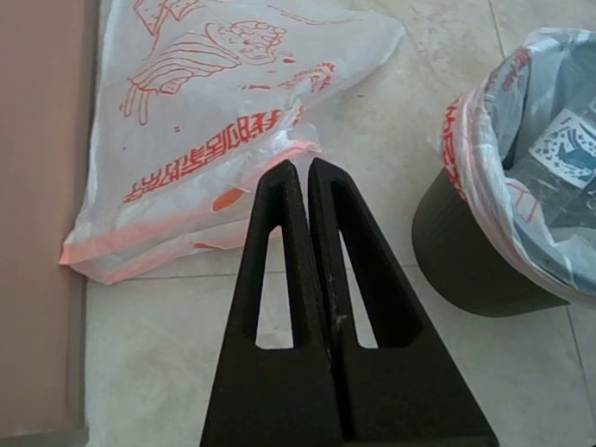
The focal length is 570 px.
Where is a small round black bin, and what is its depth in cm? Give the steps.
Pixel: (464, 266)
Endpoints: (417, 208), (517, 314)
Size in pixels = √((517 − 417)² + (314 − 208)²) = 146 px
Actual size ≈ 16.8 cm
Distance = focal length × actual size ÷ size in pixels = 570 × 16.8 ÷ 146 = 65.6 cm
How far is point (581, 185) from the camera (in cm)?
54.2
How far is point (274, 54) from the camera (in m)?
0.70
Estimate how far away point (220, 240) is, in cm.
63.8
